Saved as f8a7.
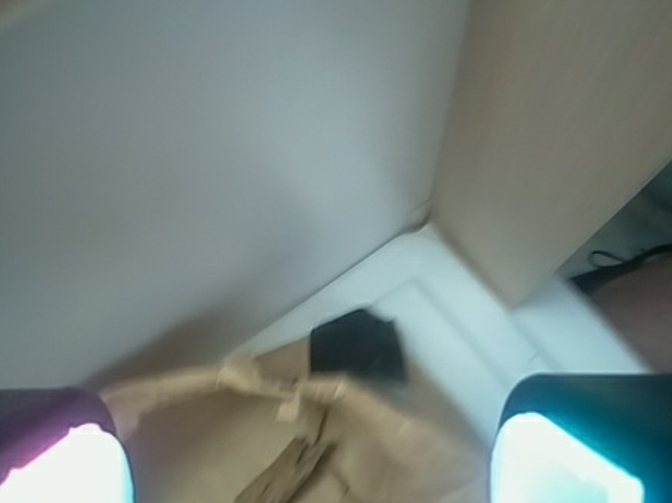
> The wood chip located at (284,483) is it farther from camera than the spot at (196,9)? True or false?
true
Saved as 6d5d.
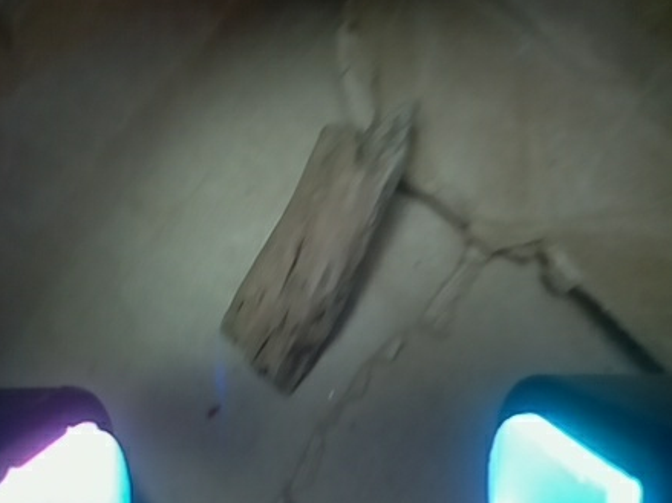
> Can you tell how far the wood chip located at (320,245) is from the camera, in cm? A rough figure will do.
I'd estimate 11cm.
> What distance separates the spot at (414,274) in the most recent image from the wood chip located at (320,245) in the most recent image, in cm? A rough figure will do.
Approximately 3cm.
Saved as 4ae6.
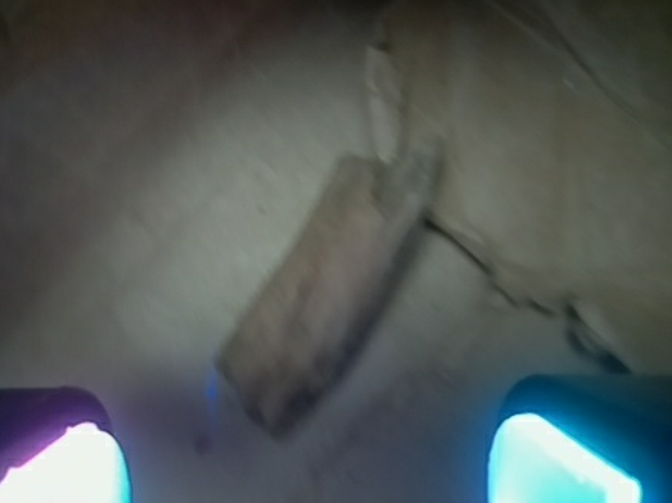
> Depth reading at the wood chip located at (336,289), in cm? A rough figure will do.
Maybe 10cm.
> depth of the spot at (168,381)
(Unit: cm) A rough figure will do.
The spot at (168,381) sits about 11cm away.
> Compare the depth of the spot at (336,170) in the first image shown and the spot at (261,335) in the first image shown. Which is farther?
I'd go with the spot at (261,335) in the first image shown.
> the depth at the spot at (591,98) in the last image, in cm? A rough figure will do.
12cm, roughly.
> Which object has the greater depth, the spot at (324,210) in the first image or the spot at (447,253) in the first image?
Looks like the spot at (447,253) in the first image.
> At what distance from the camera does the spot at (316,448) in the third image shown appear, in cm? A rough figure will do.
Estimated at 11cm.
